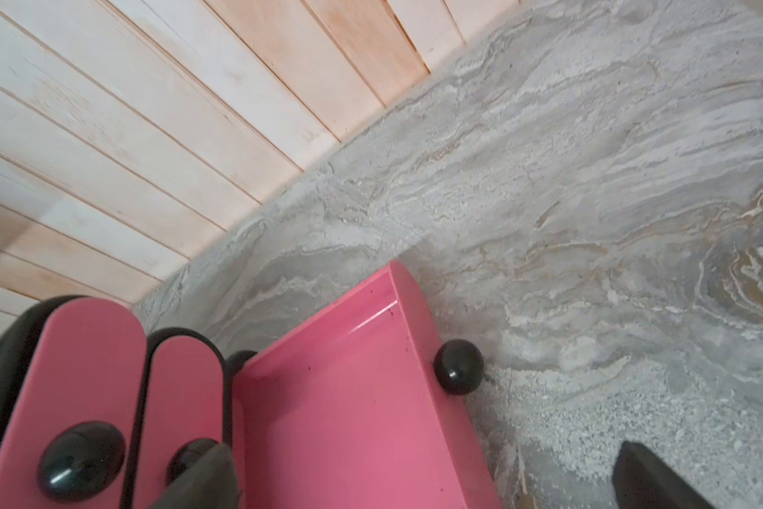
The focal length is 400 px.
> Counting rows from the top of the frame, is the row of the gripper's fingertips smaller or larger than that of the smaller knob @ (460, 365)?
larger
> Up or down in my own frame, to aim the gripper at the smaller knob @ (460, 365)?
down
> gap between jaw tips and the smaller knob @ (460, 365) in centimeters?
14.9
